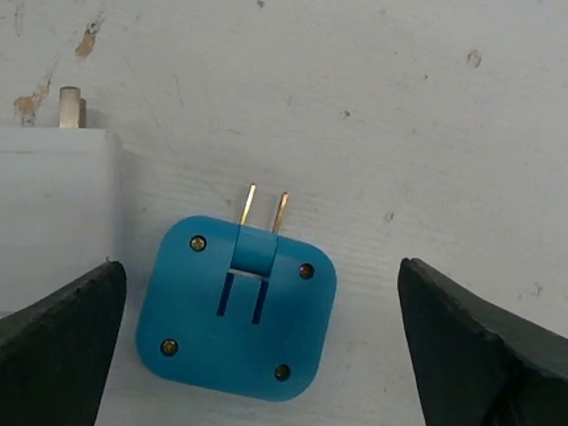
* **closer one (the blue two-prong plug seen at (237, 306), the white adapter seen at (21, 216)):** white adapter
